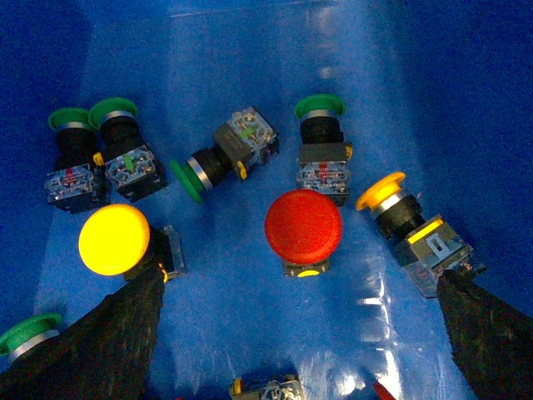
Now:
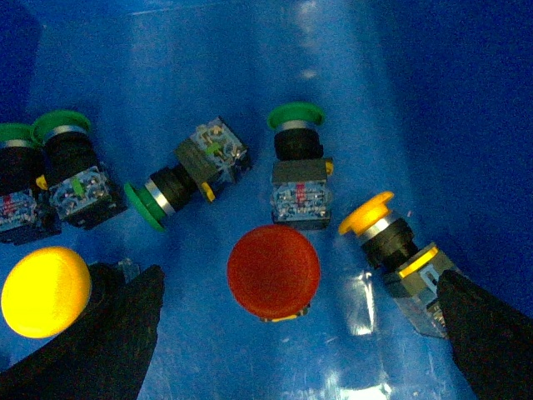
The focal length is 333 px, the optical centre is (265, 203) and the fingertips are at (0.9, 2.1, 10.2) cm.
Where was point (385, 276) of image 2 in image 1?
[395, 246]
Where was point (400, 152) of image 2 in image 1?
[412, 141]
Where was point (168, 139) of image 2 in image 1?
[205, 125]
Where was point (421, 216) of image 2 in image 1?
[430, 197]
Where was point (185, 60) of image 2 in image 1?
[220, 57]
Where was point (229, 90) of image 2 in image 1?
[259, 84]
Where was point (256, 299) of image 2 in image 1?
[288, 246]
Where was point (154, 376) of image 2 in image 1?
[191, 328]
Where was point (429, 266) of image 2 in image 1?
[434, 234]
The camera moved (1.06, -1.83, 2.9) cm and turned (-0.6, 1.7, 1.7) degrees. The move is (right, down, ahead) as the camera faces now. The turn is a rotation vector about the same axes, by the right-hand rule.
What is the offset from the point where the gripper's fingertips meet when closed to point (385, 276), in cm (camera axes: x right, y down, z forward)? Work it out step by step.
Same point in image 1: (395, 246)
Lens distortion: small
Without the rotation = (395, 246) rotated by (0.6, -1.7, -1.7) degrees = (385, 238)
Disparity in y = 238 - 276 = -38 px
Pixels from centre = 238 - 203 = 35 px
Depth = (focal length · move down - pixels from centre · move ahead) / disparity = (333 · (-1.83) - 35 · 2.9) / (-38) = (-609.39 - 101.5) / (-38) = -710.89 / (-38) = 18.7 cm
Right of the camera = (x - centre x) · depth / focal length = (385 - 265) · 18.7 / 333 = 6.7 cm
Down from the camera = (y - centre y) · depth / focal length = (276 - 203) · 18.7 / 333 = 4.1 cm
Offset = (right, down, depth) - fingertips = (6.7, 4.1, 18.7) - (0.9, 2.1, 10.2) = (5.8, 2.0, 8.5) cm
Between the fingers? no
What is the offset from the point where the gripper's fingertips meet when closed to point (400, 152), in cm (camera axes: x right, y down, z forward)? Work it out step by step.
Same point in image 1: (412, 141)
Lens distortion: small
Without the rotation = (412, 141) rotated by (0.6, -1.7, -1.7) degrees = (399, 134)
Disparity in y = 134 - 152 = -18 px
Pixels from centre = 134 - 203 = -69 px
Depth = (focal length · move down - pixels from centre · move ahead) / disparity = (333 · (-1.83) - (-69) · 2.9) / (-18) = (-609.39 - (-200.1)) / (-18) = -409.29 / (-18) = 22.7 cm
Right of the camera = (x - centre x) · depth / focal length = (400 - 265) · 22.7 / 333 = 9.2 cm
Down from the camera = (y - centre y) · depth / focal length = (152 - 203) · 22.7 / 333 = -3.5 cm
Offset = (right, down, depth) - fingertips = (9.2, -3.5, 22.7) - (0.9, 2.1, 10.2) = (8.3, -5.6, 12.5) cm
Between the fingers? no
